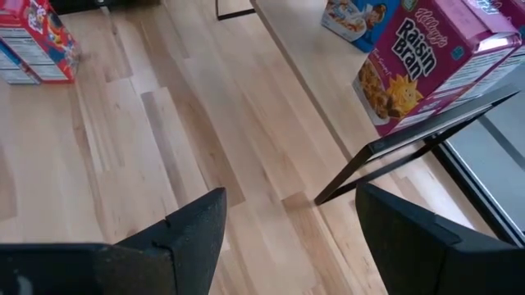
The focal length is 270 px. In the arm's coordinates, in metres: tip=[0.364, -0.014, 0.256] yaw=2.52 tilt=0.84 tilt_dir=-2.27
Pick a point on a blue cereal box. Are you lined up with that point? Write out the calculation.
Blue cereal box: at (356, 19)
Where the gripper would land, going straight down: (259, 256)
Error right in the image ≈ 0.098 m
Error up in the image ≈ 0.235 m
Image right, in the arm's axes = (cos(yaw), sin(yaw)) = (cos(2.52), sin(2.52)) = (-0.813, 0.582)
Image up, in the arm's axes = (-sin(yaw), cos(yaw)) = (-0.582, -0.813)
Move = error right * image right + error up * image up = 0.098 * (-0.813, 0.582) + 0.235 * (-0.582, -0.813) = (-0.216, -0.134) m
Goal = tip + move = (0.364, -0.014) + (-0.216, -0.134) = (0.148, -0.148) m
Length of the move = sqrt((-0.216)^2 + (-0.134)^2) = 0.254 m
Lined up (within 0.02 m)? 0.254 >= 0.02, so no
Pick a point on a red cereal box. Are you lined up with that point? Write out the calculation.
Red cereal box: at (35, 35)
Where the gripper would land, going straight down: (259, 256)
Error right in the image ≈ -0.304 m
Error up in the image ≈ 0.257 m
Image right, in the arm's axes = (cos(yaw), sin(yaw)) = (cos(2.52), sin(2.52)) = (-0.813, 0.582)
Image up, in the arm's axes = (-sin(yaw), cos(yaw)) = (-0.582, -0.813)
Move = error right * image right + error up * image up = -0.304 * (-0.813, 0.582) + 0.257 * (-0.582, -0.813) = (0.098, -0.386) m
Goal = tip + move = (0.364, -0.014) + (0.098, -0.386) = (0.462, -0.400) m
Length of the move = sqrt(0.098^2 + (-0.386)^2) = 0.398 m
Lined up (within 0.02 m)? 0.398 >= 0.02, so no
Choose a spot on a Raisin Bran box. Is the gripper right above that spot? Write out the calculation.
Raisin Bran box: at (445, 41)
Where the gripper would land, going straight down: (259, 256)
Error right in the image ≈ 0.109 m
Error up in the image ≈ 0.110 m
Image right, in the arm's axes = (cos(yaw), sin(yaw)) = (cos(2.52), sin(2.52)) = (-0.813, 0.582)
Image up, in the arm's axes = (-sin(yaw), cos(yaw)) = (-0.582, -0.813)
Move = error right * image right + error up * image up = 0.109 * (-0.813, 0.582) + 0.110 * (-0.582, -0.813) = (-0.153, -0.026) m
Goal = tip + move = (0.364, -0.014) + (-0.153, -0.026) = (0.211, -0.040) m
Length of the move = sqrt((-0.153)^2 + (-0.026)^2) = 0.155 m
Lined up (within 0.02 m)? 0.155 >= 0.02, so no
